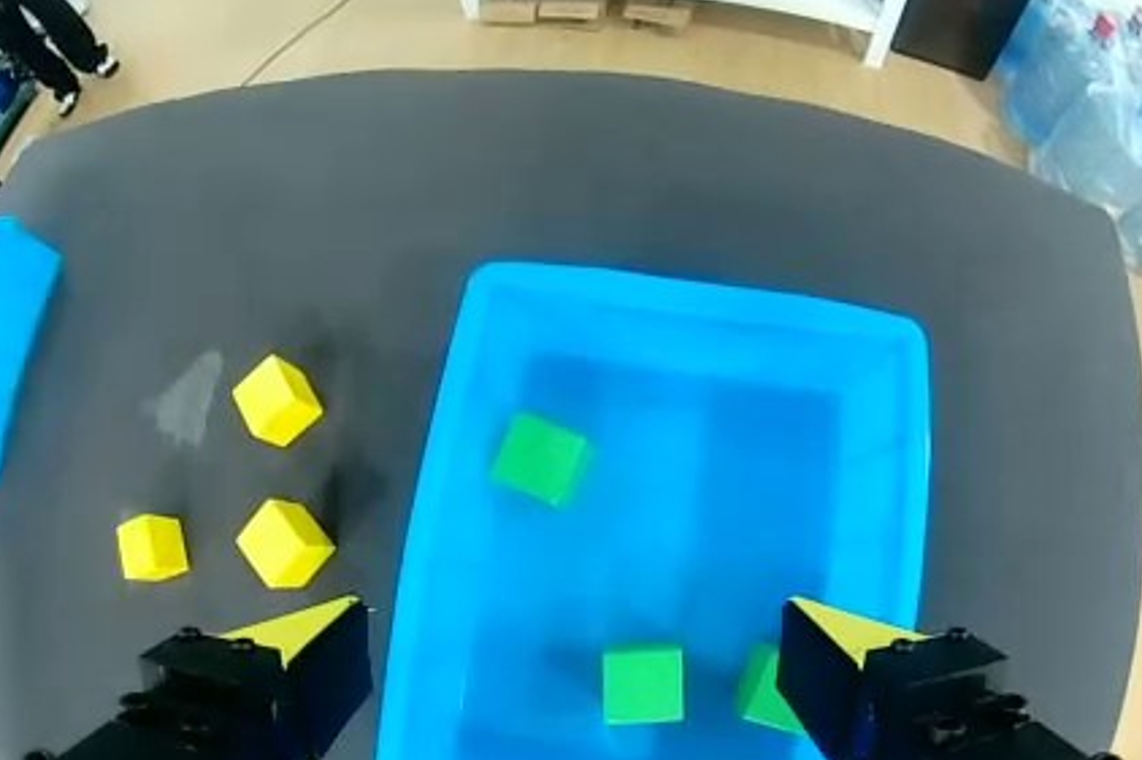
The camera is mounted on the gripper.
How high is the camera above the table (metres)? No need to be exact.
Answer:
0.25
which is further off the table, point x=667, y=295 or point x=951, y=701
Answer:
point x=951, y=701
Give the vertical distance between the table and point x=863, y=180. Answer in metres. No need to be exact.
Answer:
0.00
